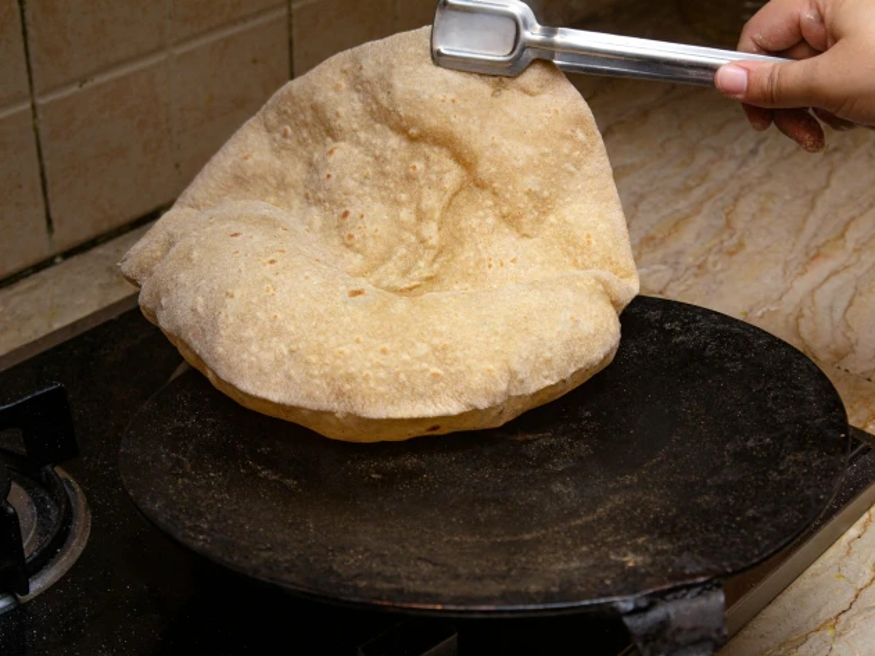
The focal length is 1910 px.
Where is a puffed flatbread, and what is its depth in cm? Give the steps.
Location: (395, 248)
Edge pixels: (133, 282), (620, 215)
Apparent span = sqrt((620 - 133)**2 + (282 - 215)**2) = 492 px
Physical span ~ 17.8 cm
Distance from the camera = focal length * physical span / apparent span = 1910 * 17.8 / 492 = 69.1 cm
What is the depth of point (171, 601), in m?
0.67
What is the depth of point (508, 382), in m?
0.64
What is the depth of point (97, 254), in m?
0.90
